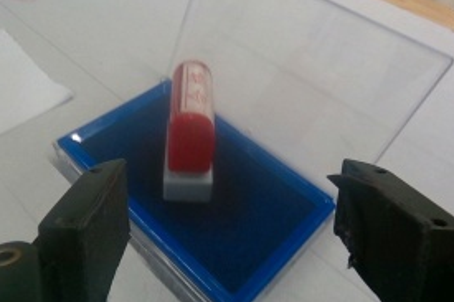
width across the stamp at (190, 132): 0.8 inches
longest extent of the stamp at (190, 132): 2.6 inches
